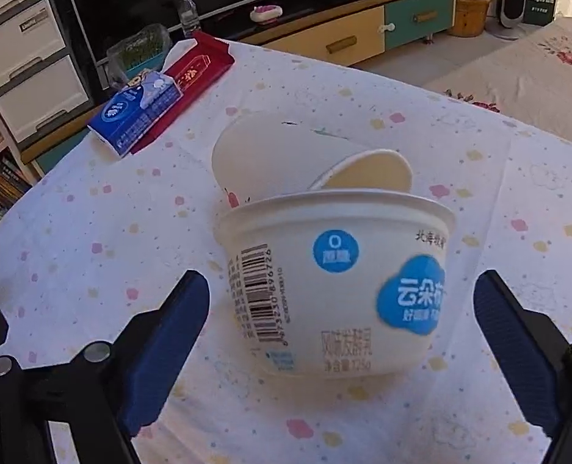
Pixel <371, 414> lies at roughly 14.6 centimeters from the camera.
Taking pixel <467, 438> as the reference, pixel <61, 361> is farther away by 5.6 centimeters.
Measured from the camera, pixel <144, 177> is 26.5 centimeters away.
Seen from the camera, pixel <331, 90> lies at a depth of 26.0 centimeters.
From the lens, pixel <225, 446> is about 14.8 centimeters away.
Judging by eye, pixel <340, 101> is 25.3 centimeters from the camera.
Straight-line distance, pixel <467, 438> to pixel <144, 177>: 25.9 centimeters.
The vector from pixel <225, 446> to pixel <331, 90> has a length of 23.8 centimeters.
